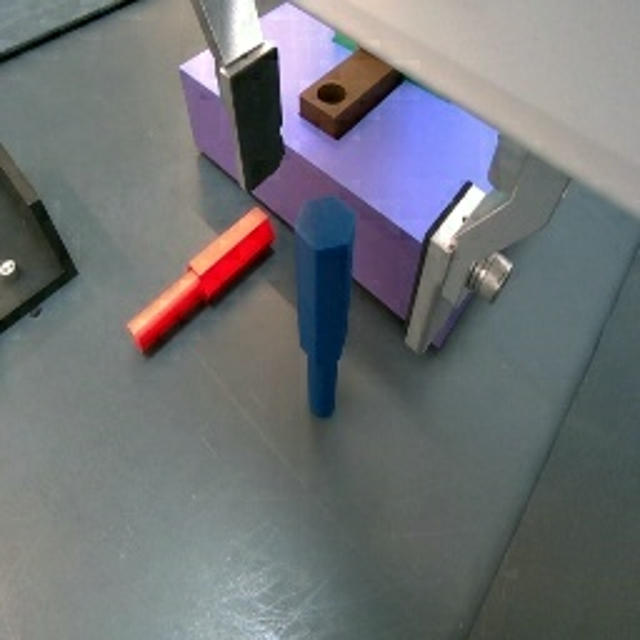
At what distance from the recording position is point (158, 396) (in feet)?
0.72

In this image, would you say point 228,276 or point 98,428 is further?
point 228,276

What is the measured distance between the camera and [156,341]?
0.776 feet

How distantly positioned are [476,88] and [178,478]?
18.6 centimetres

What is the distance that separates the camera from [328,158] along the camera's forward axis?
230 mm

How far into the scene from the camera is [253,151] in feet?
0.55

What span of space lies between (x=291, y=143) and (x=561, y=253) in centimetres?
19.4

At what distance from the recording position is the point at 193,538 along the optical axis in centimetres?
18.4

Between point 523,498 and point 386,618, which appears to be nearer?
point 386,618

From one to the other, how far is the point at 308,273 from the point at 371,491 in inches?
3.84

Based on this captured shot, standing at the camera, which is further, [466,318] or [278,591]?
[466,318]

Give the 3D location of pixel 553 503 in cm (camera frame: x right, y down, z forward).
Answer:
(10.8, 6.2, 17.3)

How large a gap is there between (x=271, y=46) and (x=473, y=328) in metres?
0.17

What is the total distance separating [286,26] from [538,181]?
27.8 cm

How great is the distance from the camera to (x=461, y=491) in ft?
0.64

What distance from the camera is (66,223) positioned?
28.5cm

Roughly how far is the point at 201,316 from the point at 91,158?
16.8cm

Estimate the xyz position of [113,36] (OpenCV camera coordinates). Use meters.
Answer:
(-0.217, -0.232, 0.421)

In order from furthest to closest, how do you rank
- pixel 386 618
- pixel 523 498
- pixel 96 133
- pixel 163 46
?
pixel 163 46
pixel 96 133
pixel 523 498
pixel 386 618

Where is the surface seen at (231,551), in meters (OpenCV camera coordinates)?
(-0.038, 0.081, 0.182)

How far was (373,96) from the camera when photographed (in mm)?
254

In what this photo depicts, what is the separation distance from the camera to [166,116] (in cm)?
34.9

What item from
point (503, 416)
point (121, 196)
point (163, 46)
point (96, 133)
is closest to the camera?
point (503, 416)
